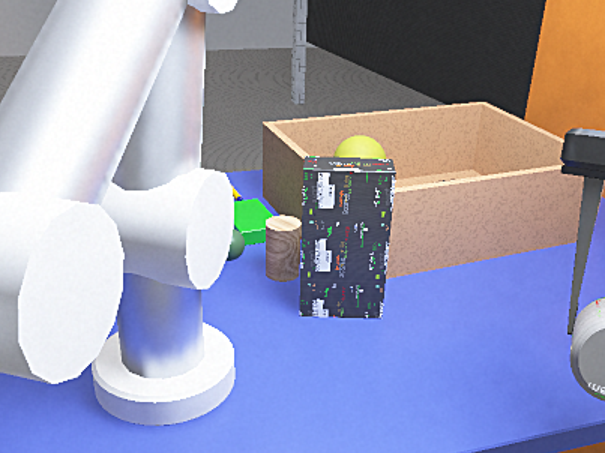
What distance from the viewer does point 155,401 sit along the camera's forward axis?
2.095ft

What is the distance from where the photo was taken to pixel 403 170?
47.55 inches

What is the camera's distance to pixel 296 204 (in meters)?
1.003

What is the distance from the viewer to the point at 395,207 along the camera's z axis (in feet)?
2.855

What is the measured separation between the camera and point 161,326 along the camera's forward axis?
2.091 ft

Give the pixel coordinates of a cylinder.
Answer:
(282, 248)

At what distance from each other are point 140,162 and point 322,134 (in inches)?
22.37

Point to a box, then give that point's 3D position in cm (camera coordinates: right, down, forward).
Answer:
[346,236], at (4.8, 1.1, 78.1)

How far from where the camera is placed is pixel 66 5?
1.593 ft

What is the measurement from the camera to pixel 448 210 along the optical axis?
90.4cm

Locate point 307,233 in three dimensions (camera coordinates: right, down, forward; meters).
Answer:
(0.005, 0.008, 0.780)

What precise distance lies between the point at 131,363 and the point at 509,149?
746 millimetres

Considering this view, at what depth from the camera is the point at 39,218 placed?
1.241 ft

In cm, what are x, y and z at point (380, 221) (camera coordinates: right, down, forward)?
(8.4, -0.5, 77.2)
